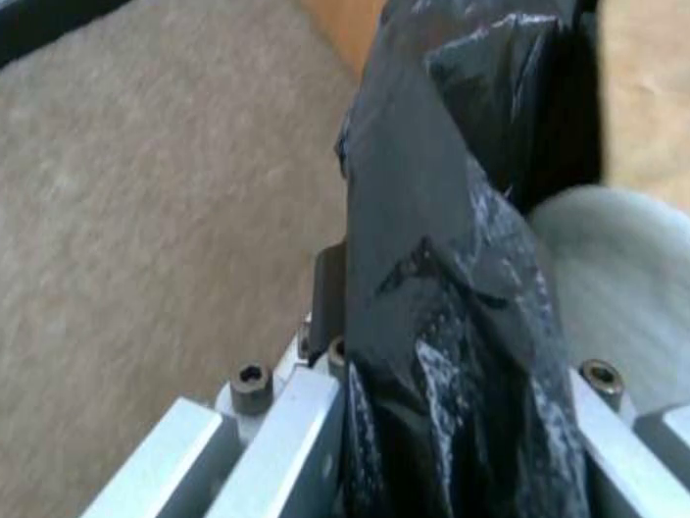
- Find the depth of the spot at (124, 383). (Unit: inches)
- It's about 14.5 inches away.
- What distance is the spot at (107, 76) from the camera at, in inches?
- The camera is 17.2 inches from the spot at (107, 76).
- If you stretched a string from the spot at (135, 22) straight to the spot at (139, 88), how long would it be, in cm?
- It's about 6.0 centimetres.
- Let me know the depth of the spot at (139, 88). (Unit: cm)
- Roughly 44.4 centimetres from the viewpoint.
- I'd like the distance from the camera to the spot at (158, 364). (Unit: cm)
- The depth is 37.9 centimetres.
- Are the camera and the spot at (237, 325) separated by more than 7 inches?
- Yes
